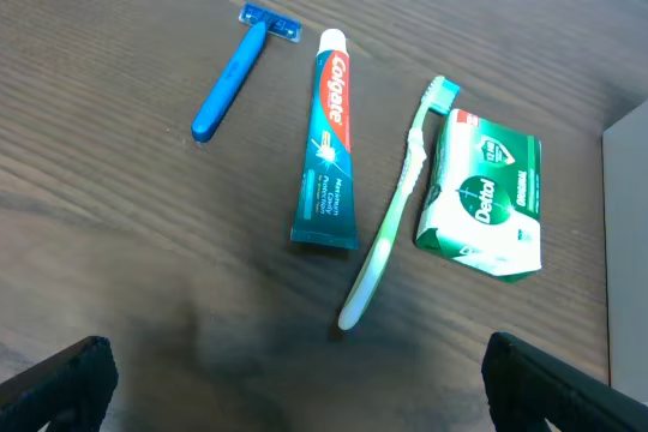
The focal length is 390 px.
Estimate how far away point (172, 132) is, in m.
0.215
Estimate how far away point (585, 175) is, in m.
0.252
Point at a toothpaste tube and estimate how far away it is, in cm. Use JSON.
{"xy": [325, 221], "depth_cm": 19.4}
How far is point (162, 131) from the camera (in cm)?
21.4
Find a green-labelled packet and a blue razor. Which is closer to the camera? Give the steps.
Green-labelled packet: pixel (480, 220), depth ≈ 18.7 cm
Blue razor: pixel (267, 22), depth ≈ 25.6 cm
Depths: 18.7 < 25.6
Closer: green-labelled packet
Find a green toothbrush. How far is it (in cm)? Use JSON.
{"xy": [443, 90], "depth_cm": 25.4}
